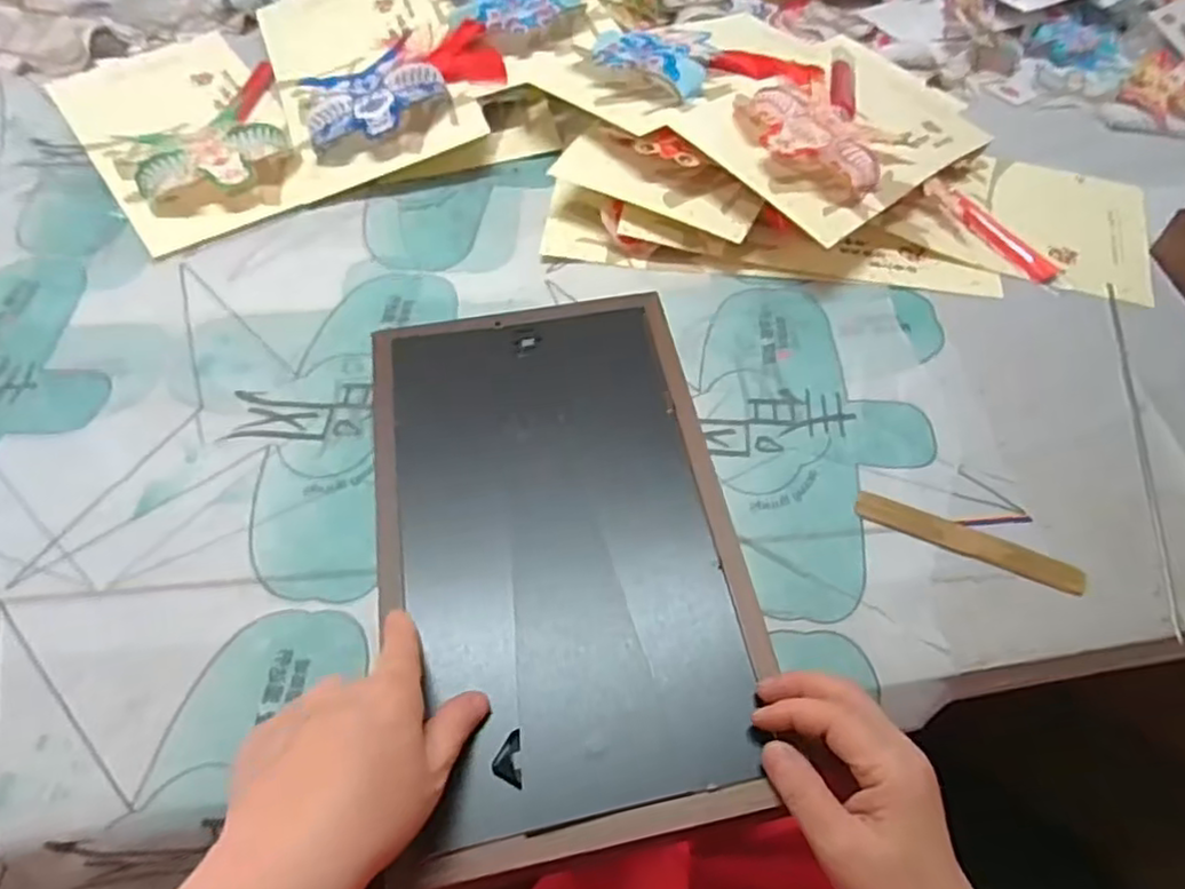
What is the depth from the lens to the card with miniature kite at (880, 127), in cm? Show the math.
Edges: (671, 125), (988, 141)
Actual span across the view ≈ 28.6 cm
Span in pixels = √((988 − 671)² + (141 − 125)²) = 317 px
Focal length ≈ 740 px
Distance = focal length × actual span ÷ span in pixels = 740 × 28.6 ÷ 317 = 66.8 cm
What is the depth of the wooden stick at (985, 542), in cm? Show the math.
Edges: (856, 502), (1086, 584)
Actual span across the view ≈ 15.8 cm
Span in pixels = √((1086 − 856)² + (584 − 502)²) = 244 px
Distance = focal length × actual span ÷ span in pixels = 740 × 15.8 ÷ 244 = 47.9 cm
